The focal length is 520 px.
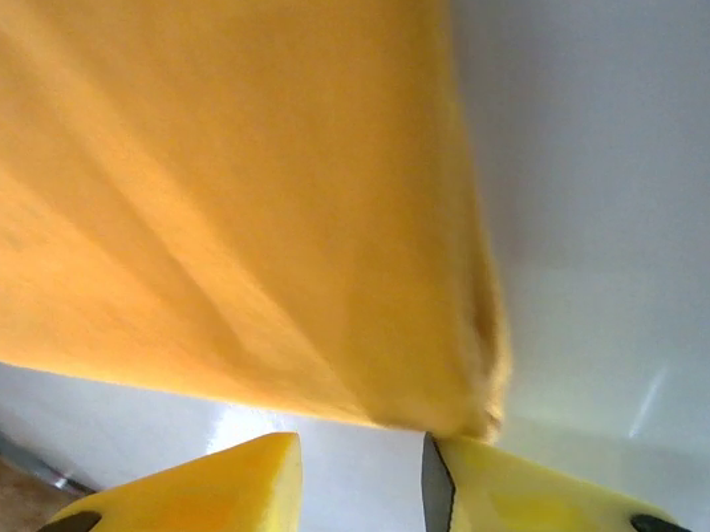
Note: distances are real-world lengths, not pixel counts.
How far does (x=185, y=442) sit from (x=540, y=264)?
145 mm

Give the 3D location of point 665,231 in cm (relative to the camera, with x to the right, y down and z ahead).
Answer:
(3.4, -0.4, 5.7)

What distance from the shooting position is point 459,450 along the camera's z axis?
8.1cm

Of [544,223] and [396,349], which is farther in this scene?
[396,349]

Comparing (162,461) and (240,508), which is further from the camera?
(162,461)

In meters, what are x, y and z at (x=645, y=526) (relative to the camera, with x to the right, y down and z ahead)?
(0.034, 0.030, 0.060)

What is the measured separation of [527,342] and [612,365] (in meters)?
0.011

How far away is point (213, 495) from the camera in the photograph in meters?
0.070

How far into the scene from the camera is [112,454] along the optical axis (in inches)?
8.62

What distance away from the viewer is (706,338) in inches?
2.41

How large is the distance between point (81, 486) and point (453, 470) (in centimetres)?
27.7

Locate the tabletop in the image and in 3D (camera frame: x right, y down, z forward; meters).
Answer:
(652, 392), at (0.040, 0.017, 0.069)

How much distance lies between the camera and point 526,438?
0.088 m

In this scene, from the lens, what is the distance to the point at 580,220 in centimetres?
6.0

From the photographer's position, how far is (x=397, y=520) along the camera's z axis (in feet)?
0.426

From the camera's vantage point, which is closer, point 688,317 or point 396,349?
point 688,317

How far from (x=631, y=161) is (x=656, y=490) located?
2.27 inches

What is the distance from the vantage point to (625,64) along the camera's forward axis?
0.050 meters
